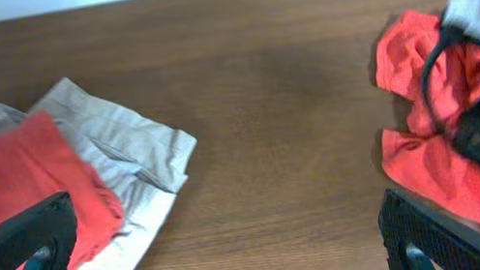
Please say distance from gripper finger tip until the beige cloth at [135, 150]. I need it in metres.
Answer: Approx. 0.329 metres.
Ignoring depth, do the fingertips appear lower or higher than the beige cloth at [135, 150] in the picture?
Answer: Lower.
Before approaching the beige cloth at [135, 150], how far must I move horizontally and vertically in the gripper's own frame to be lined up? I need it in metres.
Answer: Left: 0.120 metres, down: 0.166 metres.
